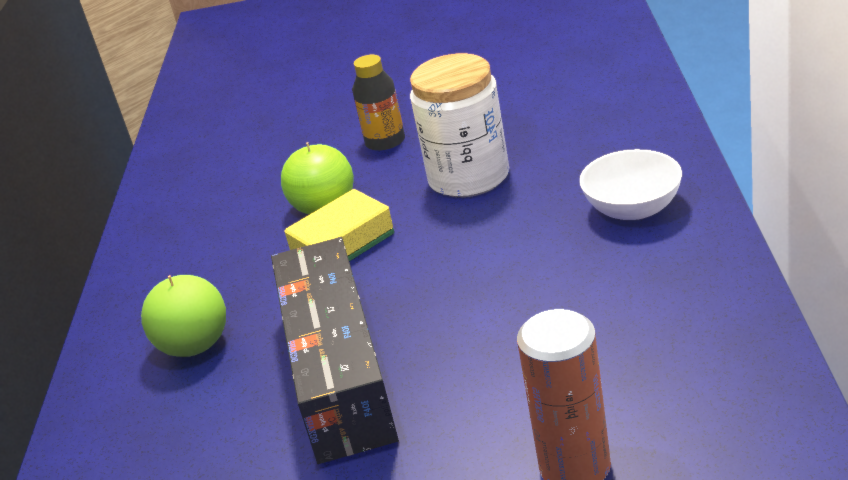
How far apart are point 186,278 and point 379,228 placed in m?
0.205

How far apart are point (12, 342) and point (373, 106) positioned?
1.652ft

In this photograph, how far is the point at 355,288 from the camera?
0.975 m

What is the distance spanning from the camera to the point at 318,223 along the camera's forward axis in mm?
1133

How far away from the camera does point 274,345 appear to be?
104.0 centimetres

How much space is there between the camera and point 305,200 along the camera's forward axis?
3.842 feet

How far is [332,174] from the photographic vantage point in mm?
1167

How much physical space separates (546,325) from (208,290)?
368mm

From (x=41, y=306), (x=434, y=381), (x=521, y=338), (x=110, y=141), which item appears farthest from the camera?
(x=110, y=141)

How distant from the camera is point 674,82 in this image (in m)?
1.306

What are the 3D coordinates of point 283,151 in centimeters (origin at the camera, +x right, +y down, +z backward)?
(-16.3, -10.3, -133.7)

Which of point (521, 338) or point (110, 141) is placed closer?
point (521, 338)

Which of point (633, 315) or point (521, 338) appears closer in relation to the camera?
point (521, 338)

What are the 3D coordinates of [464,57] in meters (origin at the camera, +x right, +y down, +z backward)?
(0.041, -0.185, -1.165)

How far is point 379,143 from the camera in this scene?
1.293 metres

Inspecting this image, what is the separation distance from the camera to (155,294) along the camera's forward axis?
1021mm

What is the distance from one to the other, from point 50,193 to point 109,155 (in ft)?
0.883
